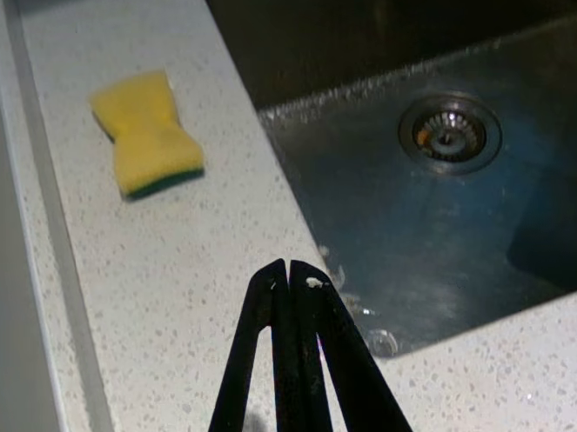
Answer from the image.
Prompt: If the drain tows the yellow sponge behind it, which way is the pair heading in the image, left or right?
Options: left | right
Response: right

Prompt: Would it be accurate to say the drain is farther from the camera than the yellow sponge?
Options: yes | no
Response: yes

Prompt: With +z pointing forward from the camera, does the drain have the greater z coordinate compared with the yellow sponge?
Options: no | yes
Response: yes

Prompt: Would nudging the drain rightward in the camera's view give it more room from the yellow sponge?
Options: yes | no
Response: yes

